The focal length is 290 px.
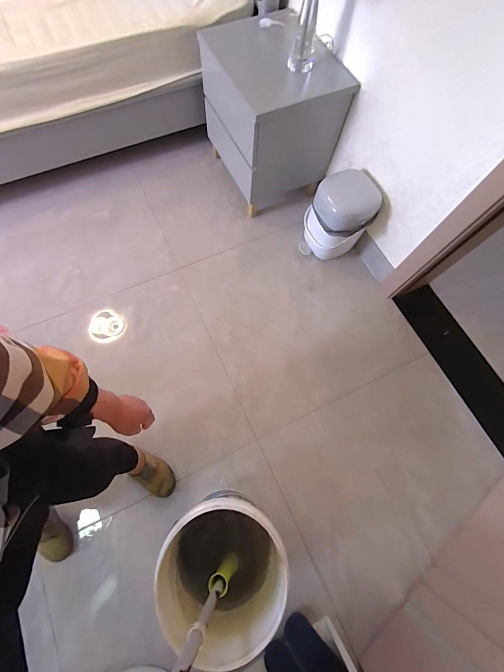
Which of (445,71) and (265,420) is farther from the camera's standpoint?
(265,420)

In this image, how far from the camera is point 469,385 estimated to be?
126.5 cm

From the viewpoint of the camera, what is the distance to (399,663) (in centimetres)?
89.3

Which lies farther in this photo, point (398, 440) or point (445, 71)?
point (398, 440)

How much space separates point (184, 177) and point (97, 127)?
1.376 ft

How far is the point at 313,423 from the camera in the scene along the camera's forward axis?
1.14 m

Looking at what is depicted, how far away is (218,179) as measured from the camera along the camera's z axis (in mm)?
1484

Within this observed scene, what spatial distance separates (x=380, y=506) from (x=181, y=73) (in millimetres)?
1881

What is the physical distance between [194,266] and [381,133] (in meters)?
0.89

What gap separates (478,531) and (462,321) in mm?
756

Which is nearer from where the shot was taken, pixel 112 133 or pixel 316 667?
pixel 316 667

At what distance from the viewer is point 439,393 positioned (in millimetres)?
1148

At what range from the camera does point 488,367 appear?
1.23 m

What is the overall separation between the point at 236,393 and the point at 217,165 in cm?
119.4

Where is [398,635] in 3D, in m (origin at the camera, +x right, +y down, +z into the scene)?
(0.445, 0.915, 0.946)

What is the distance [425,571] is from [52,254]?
188.4 centimetres

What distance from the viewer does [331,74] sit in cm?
108.5

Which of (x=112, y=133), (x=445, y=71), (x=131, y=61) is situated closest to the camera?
(x=445, y=71)

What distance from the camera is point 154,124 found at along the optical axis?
1.33 metres

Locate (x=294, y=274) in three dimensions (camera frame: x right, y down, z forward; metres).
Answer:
(0.190, -0.284, 1.339)

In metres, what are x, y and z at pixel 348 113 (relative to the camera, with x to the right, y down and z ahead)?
(0.363, -0.846, 1.095)

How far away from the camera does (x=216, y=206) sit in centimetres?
145.4

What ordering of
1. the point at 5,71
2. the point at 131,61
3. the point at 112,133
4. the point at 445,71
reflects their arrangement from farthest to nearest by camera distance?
the point at 112,133
the point at 131,61
the point at 5,71
the point at 445,71
